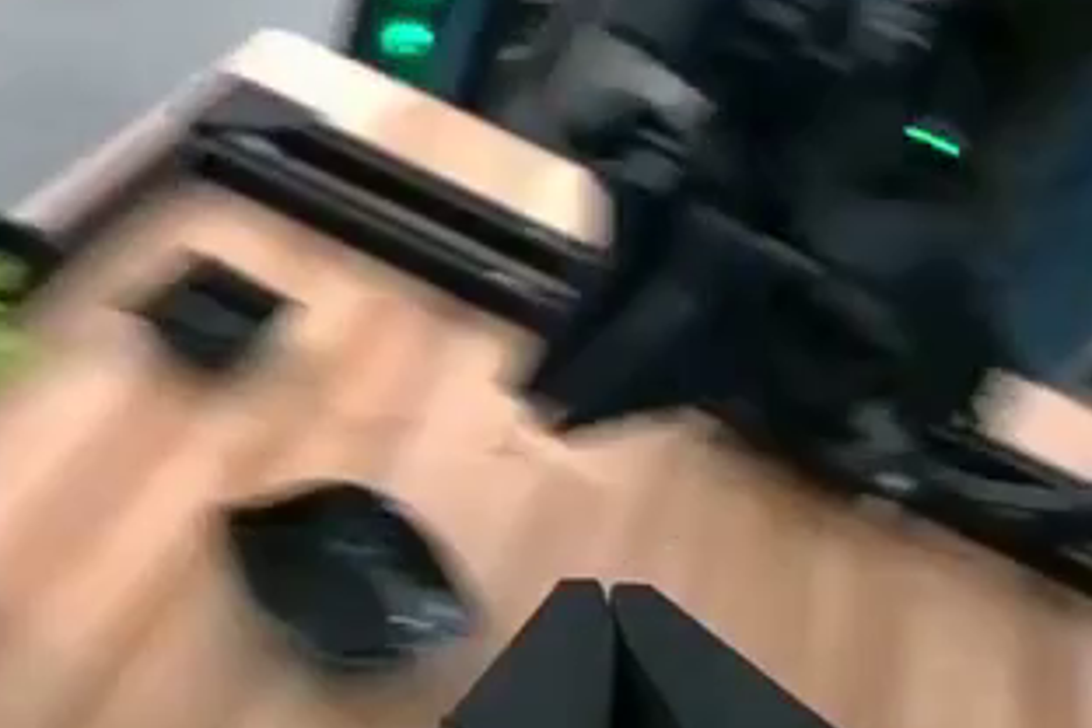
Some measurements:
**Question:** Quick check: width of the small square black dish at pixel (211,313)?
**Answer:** approx. 5.3 centimetres

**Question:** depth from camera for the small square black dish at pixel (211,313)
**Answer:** approx. 54.4 centimetres

